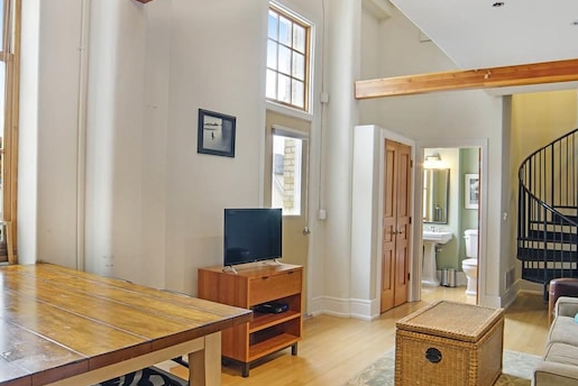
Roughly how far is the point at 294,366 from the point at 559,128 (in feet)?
17.5

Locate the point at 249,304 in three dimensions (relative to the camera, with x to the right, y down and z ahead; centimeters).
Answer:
(-29, 83, 353)

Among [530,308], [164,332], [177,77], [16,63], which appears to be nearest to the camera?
[164,332]

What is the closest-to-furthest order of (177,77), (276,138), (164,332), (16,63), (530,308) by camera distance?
(164,332), (16,63), (177,77), (276,138), (530,308)

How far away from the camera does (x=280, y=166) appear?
193 inches

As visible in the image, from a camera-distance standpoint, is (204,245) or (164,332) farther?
(204,245)

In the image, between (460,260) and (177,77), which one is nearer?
(177,77)

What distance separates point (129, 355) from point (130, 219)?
177 cm

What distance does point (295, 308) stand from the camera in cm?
410

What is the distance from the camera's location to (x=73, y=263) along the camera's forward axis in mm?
3006

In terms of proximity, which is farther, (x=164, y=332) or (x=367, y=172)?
(x=367, y=172)

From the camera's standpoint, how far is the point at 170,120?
3.59m

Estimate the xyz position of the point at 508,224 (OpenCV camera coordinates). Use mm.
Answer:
(2948, 430, 6397)

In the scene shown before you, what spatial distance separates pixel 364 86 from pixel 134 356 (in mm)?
4539

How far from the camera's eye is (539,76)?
4.40 meters

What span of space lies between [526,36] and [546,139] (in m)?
3.58

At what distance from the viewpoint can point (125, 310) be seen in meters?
1.87

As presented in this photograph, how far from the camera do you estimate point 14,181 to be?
2926 millimetres

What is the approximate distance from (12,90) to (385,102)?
4760mm

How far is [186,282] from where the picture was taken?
3.73 m

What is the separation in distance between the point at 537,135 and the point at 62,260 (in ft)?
21.2

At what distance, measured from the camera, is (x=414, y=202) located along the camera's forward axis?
250 inches

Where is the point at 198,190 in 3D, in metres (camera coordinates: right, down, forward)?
(-0.74, -0.02, 3.85)
